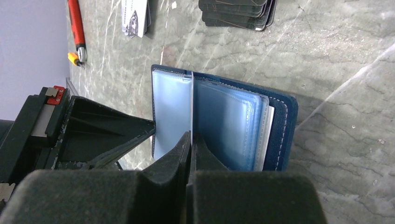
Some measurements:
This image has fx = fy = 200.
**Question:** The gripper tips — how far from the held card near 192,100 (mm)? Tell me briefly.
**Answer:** Measured at the fingertips, my distance to the held card near 192,100 is 27 mm.

